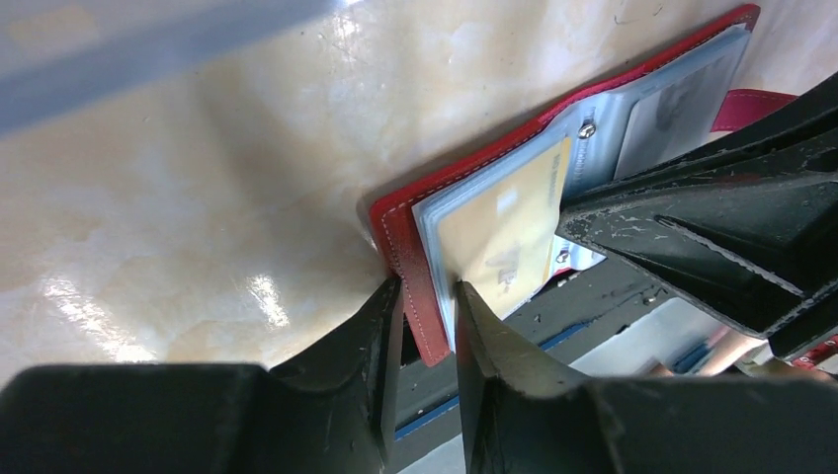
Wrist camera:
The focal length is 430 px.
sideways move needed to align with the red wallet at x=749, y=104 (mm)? right: 136
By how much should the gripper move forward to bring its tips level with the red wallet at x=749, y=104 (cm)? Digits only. 7.6
